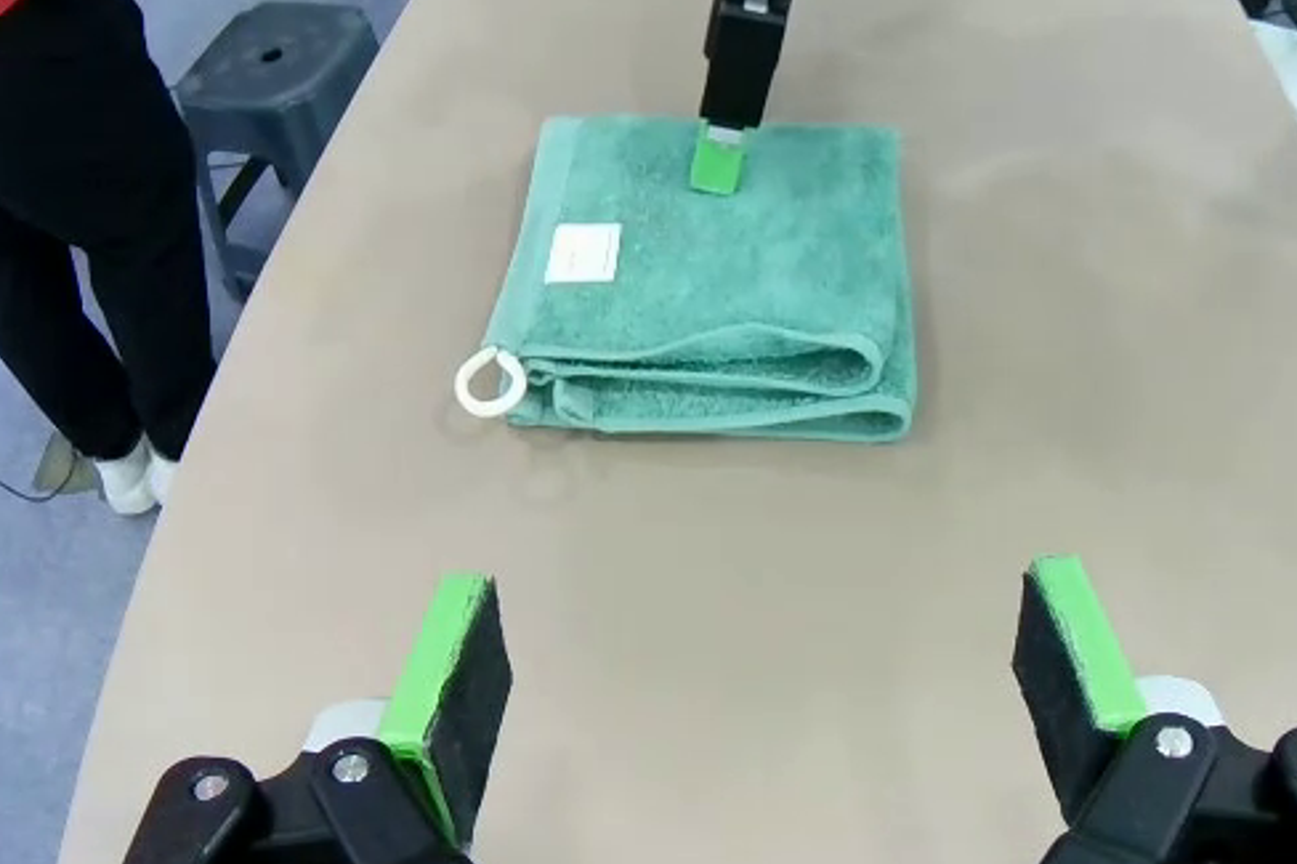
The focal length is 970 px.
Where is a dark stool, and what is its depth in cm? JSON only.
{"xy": [269, 89], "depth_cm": 121.7}
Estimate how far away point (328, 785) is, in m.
0.085
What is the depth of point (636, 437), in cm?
39.8
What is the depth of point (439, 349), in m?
0.416
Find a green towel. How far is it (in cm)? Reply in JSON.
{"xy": [753, 312], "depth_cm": 41.1}
